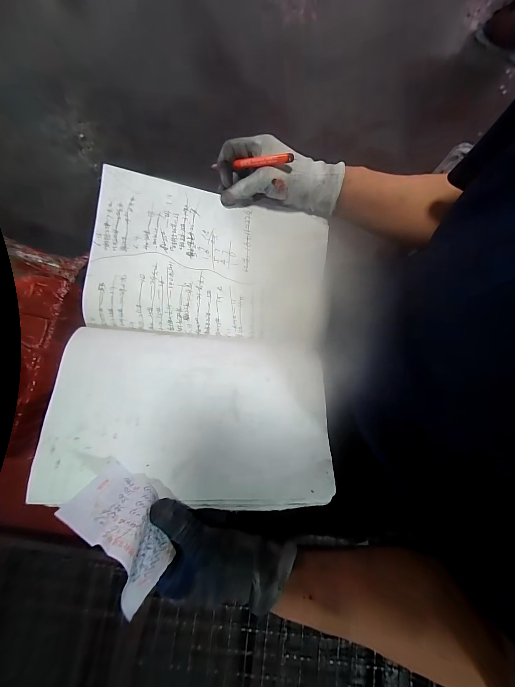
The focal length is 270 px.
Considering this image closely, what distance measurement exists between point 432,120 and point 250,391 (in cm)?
124.9

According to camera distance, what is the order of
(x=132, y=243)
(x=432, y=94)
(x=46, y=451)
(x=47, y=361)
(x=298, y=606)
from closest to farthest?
1. (x=298, y=606)
2. (x=46, y=451)
3. (x=132, y=243)
4. (x=47, y=361)
5. (x=432, y=94)

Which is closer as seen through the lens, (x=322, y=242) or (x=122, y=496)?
(x=122, y=496)

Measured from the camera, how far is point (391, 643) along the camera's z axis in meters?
0.233

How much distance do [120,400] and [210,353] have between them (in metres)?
0.108

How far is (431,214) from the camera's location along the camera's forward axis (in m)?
0.332

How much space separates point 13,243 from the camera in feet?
1.889

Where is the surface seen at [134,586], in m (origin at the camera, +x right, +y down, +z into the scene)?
(-0.096, 0.189, 0.213)

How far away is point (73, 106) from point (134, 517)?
125.7 centimetres

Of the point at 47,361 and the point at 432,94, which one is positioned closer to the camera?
the point at 47,361

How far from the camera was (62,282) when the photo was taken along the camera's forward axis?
546 millimetres

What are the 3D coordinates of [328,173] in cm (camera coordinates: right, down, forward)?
(8.4, -20.2, 32.5)

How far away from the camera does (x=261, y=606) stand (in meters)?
0.238

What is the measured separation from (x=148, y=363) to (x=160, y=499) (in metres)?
0.138

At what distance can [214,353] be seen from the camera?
1.073 feet

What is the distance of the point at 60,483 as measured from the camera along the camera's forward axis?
255 millimetres

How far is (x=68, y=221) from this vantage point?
0.875 m

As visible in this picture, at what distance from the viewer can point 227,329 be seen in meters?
0.357

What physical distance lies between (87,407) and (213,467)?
5.62 inches

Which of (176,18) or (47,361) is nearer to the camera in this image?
(47,361)

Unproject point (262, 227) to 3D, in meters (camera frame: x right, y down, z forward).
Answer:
(0.007, -0.156, 0.369)

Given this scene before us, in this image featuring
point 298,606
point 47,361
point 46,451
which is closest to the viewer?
point 298,606

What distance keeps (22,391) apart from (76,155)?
2.605 ft
